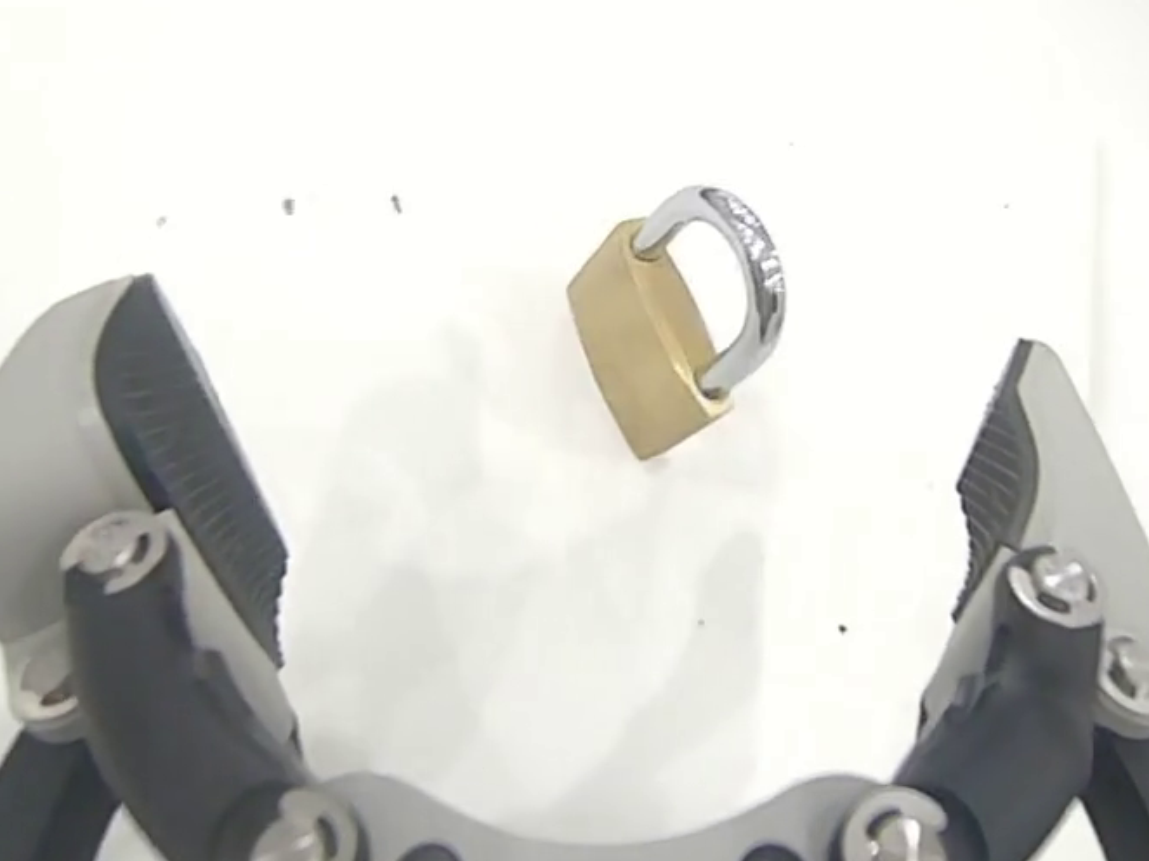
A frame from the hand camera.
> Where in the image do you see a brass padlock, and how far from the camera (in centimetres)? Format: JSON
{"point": [637, 360], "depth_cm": 17.6}
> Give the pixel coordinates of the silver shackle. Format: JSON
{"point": [750, 262]}
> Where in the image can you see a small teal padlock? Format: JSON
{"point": null}
